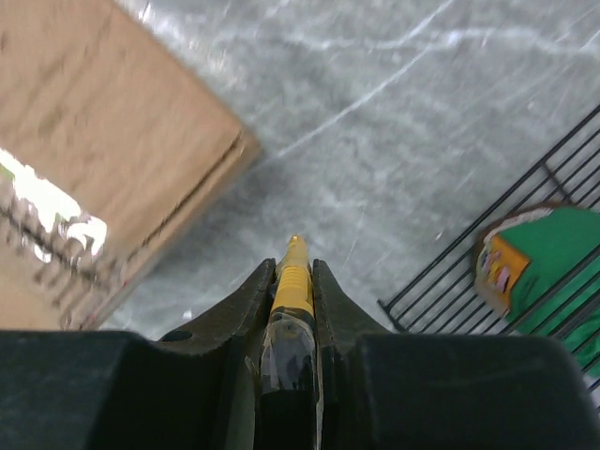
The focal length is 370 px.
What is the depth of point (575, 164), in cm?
36.4
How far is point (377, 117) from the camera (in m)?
0.342
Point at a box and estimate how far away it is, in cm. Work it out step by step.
Pixel: (119, 147)
Edges: (129, 18), (129, 289)
Size in pixels = 289 − 18 = 271 px
Physical size ≈ 11.4 cm
Depth = focal length × physical size ÷ size in pixels = 370 × 11.4 ÷ 271 = 15.6 cm
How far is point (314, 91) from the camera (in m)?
0.332
